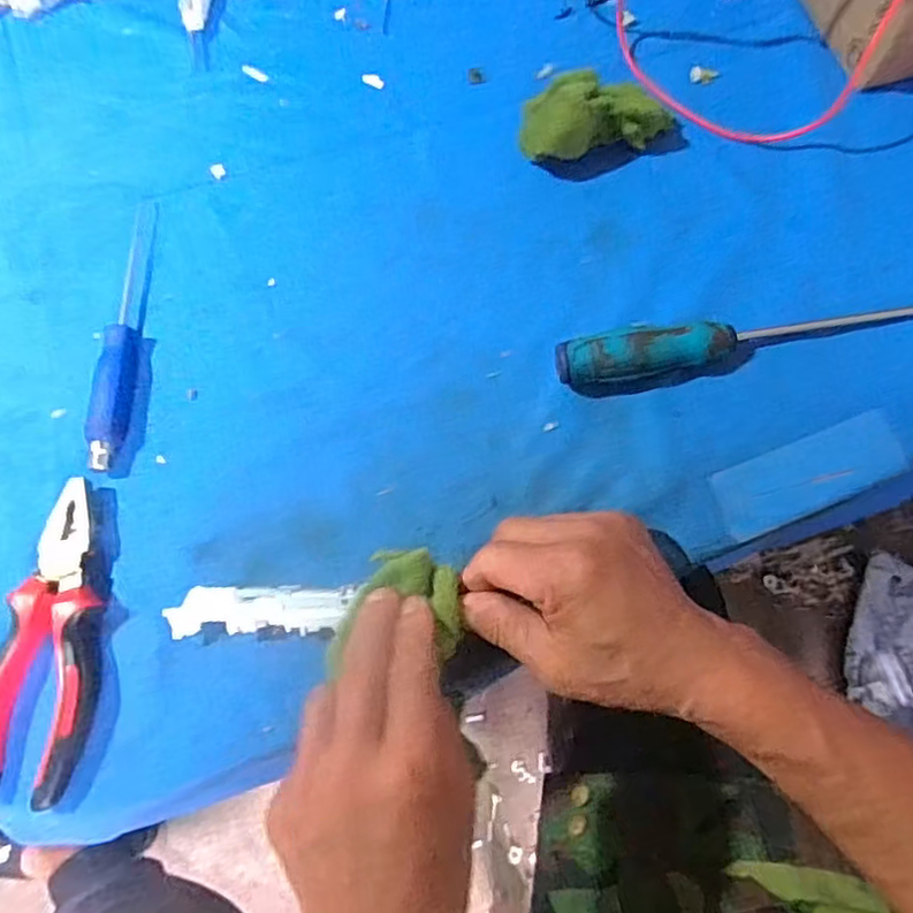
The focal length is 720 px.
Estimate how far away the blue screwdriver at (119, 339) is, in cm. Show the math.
Edges: (151, 202), (106, 474)
Physical size across the line of sight ≈ 17.3 cm
Apparent size = √((151 - 106)² + (474 - 202)²) = 276 px
Depth = focal length × physical size / apparent size = 720 × 17.3 / 276 = 45.1 cm
